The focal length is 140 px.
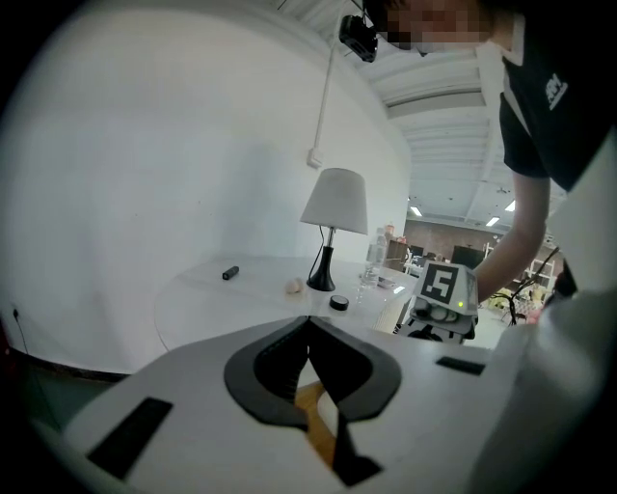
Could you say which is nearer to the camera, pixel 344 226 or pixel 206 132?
pixel 344 226

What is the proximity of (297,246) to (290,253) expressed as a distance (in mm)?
56

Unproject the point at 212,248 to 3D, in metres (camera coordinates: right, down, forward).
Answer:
(-0.404, 0.011, 0.556)

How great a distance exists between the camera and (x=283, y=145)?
654 millimetres

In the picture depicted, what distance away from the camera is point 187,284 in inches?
12.50

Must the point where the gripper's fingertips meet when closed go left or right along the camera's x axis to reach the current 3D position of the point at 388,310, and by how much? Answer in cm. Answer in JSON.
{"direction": "right", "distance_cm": 26.2}

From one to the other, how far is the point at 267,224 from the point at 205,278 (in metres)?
0.39

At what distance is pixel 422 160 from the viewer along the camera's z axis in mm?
2002

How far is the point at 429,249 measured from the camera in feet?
13.37

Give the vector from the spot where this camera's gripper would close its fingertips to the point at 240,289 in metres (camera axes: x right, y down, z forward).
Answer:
(-0.188, 0.065, 0.251)

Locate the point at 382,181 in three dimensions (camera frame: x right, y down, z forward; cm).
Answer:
(75.8, -65.4, 132.4)

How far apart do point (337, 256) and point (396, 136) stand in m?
1.81

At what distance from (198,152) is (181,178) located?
12.3 cm

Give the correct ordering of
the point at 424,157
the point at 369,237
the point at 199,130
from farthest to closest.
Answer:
the point at 424,157 > the point at 369,237 > the point at 199,130

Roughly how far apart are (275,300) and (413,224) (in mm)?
5962

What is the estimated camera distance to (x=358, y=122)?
965mm

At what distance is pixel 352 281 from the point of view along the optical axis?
58.4 cm

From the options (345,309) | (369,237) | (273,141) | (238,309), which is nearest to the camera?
(238,309)

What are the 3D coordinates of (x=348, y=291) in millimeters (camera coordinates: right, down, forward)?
(137, 156, 471)

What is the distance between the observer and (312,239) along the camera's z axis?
2.926ft

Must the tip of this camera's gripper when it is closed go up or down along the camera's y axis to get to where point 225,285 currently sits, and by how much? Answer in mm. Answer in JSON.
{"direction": "down", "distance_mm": 56}

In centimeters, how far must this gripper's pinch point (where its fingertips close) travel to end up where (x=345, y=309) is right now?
27.6

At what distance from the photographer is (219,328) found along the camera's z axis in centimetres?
21.0

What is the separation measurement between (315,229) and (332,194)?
1.674 ft

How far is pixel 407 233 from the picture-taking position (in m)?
4.80

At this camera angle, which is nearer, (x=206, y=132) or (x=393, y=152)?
(x=206, y=132)

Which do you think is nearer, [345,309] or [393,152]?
[345,309]
